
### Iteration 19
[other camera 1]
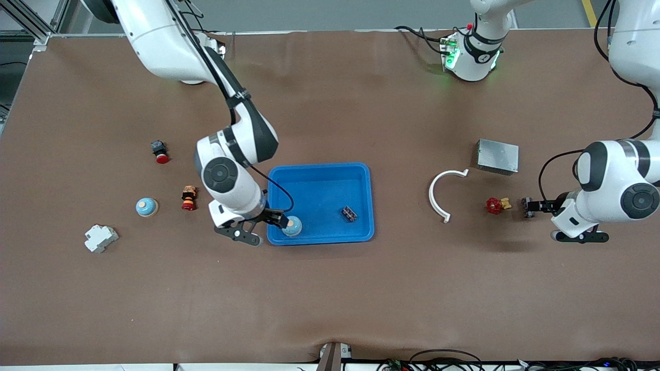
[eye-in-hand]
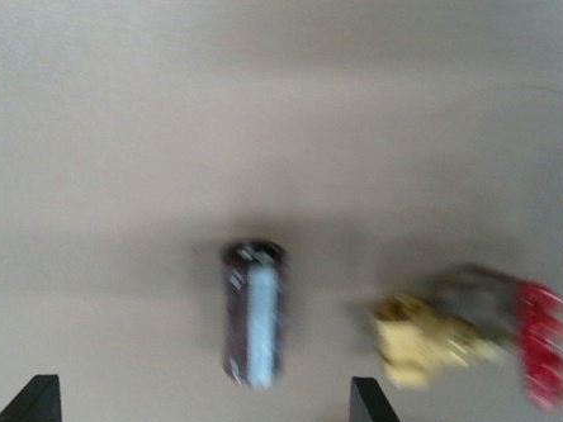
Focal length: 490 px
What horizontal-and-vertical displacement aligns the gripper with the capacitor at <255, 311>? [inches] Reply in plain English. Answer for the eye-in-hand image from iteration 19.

You'd go 0.7 in to the right and 0.7 in up.


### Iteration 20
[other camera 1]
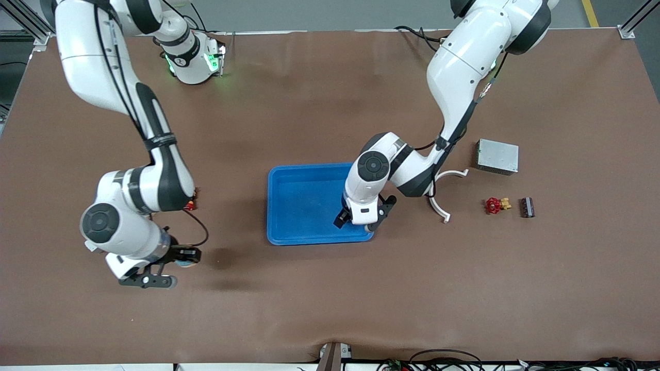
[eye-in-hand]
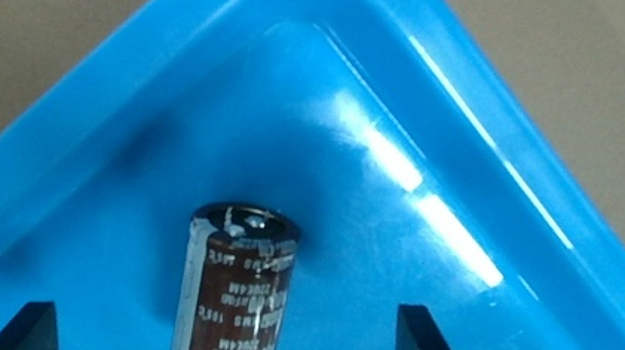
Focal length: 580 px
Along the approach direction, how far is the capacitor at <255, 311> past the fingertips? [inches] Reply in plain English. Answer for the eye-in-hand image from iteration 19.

The capacitor at <255, 311>: 1.9 in.


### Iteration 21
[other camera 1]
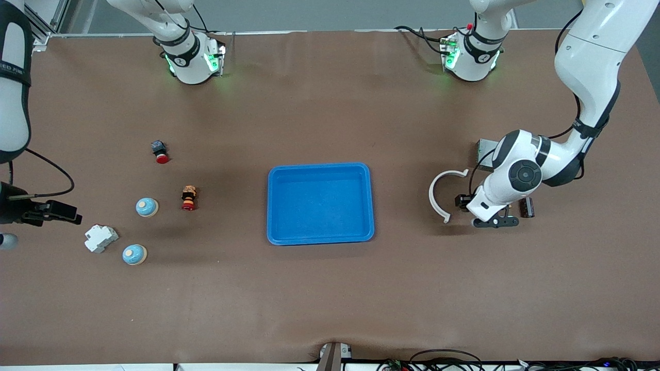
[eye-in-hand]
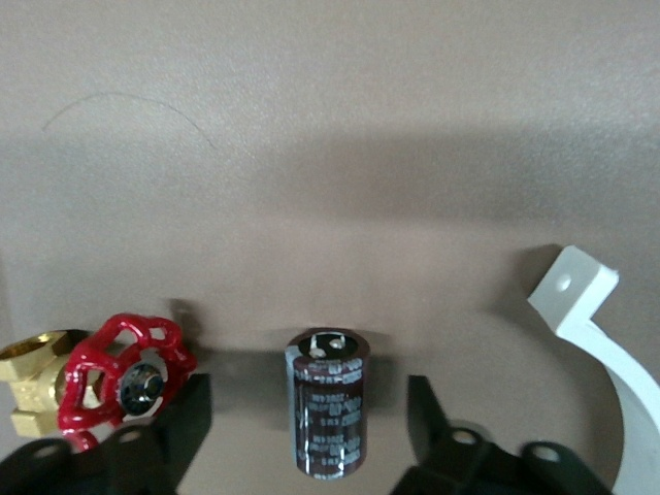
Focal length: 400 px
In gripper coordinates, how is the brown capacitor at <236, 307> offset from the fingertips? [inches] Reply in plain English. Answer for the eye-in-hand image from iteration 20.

Move 0.1 in to the right, 0.6 in up and 0.7 in back.

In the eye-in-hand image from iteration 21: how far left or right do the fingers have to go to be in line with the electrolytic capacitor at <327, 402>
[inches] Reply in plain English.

For the electrolytic capacitor at <327, 402>: 0.3 in to the right.

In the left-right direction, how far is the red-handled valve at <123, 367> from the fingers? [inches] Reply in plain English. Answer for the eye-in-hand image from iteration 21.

2.3 in to the left or so.

